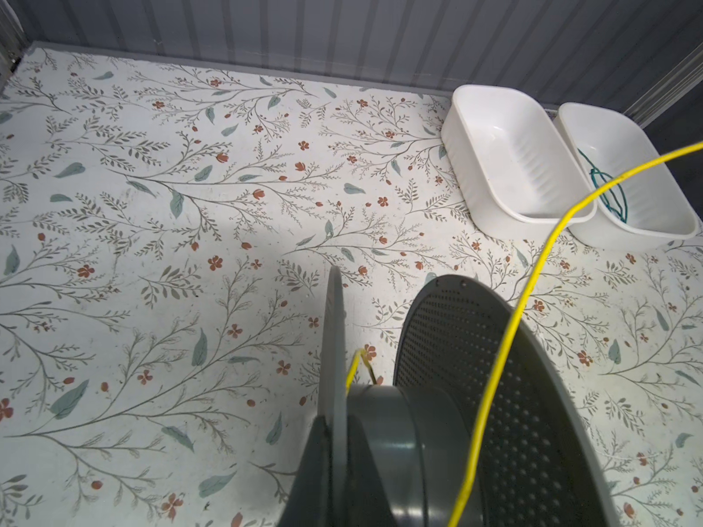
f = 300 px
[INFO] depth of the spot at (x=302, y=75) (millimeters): 505
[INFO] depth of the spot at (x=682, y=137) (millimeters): 648
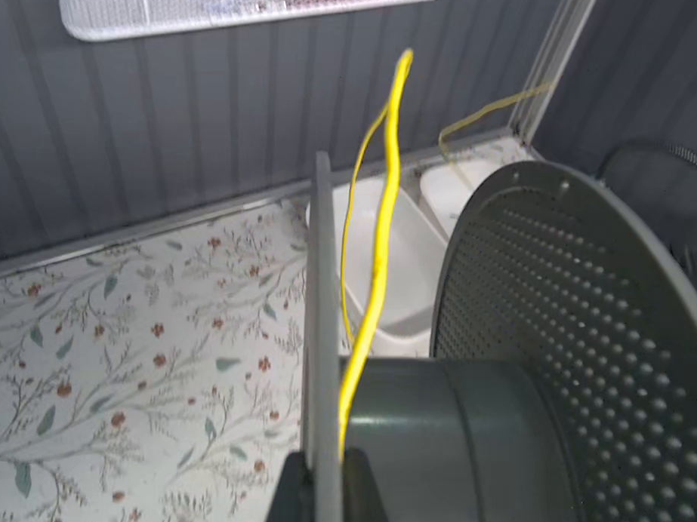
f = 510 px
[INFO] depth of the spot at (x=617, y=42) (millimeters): 810
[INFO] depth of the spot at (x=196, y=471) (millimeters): 567
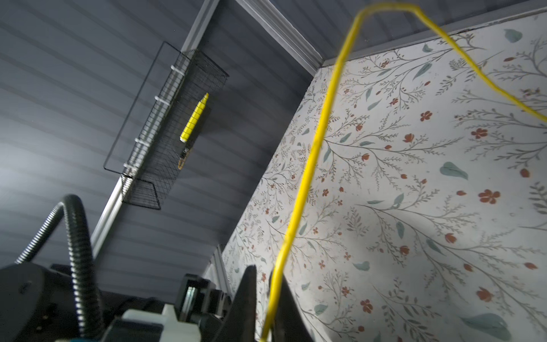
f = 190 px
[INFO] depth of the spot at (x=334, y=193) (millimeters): 400
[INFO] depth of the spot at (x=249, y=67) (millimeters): 620
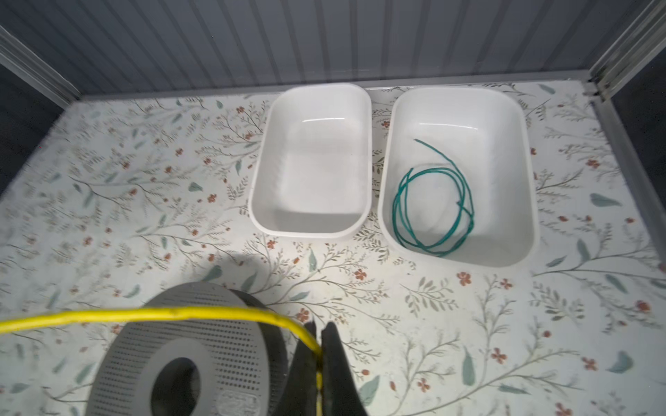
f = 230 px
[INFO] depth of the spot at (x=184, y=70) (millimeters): 537
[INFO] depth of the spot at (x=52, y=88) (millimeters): 598
